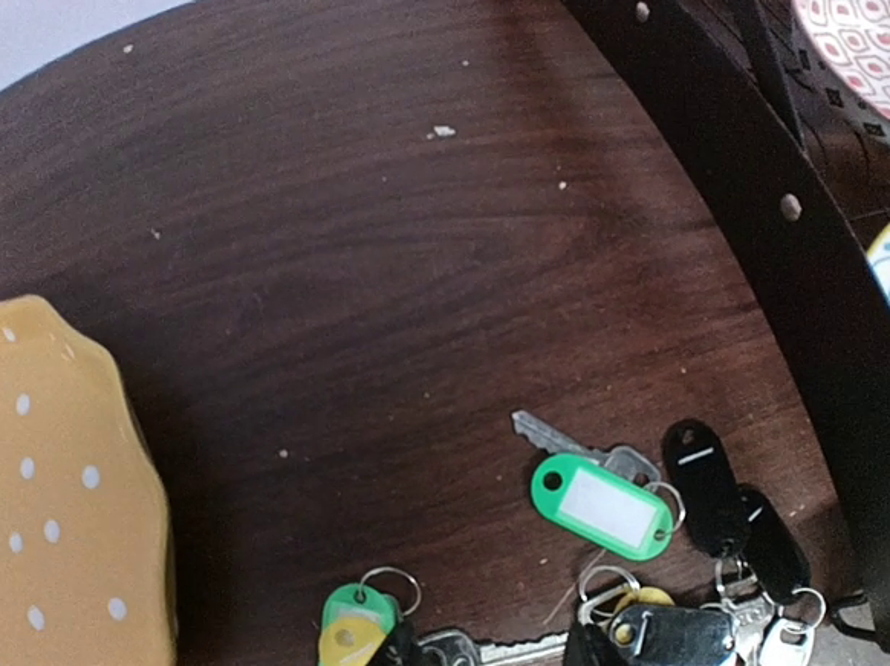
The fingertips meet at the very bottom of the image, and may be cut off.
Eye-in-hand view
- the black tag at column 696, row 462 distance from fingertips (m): 0.10
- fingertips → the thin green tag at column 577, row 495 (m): 0.07
